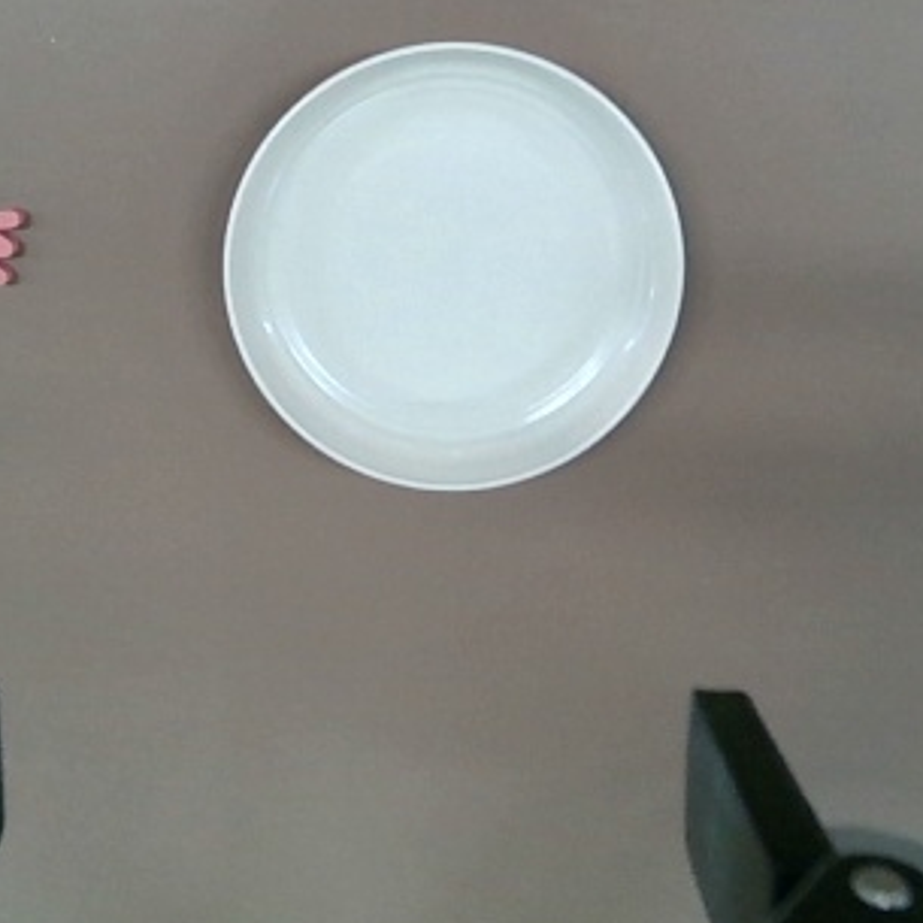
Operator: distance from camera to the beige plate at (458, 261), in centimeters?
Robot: Its depth is about 52.3 cm.
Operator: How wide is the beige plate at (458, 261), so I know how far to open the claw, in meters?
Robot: Around 0.200 m, I'd say.
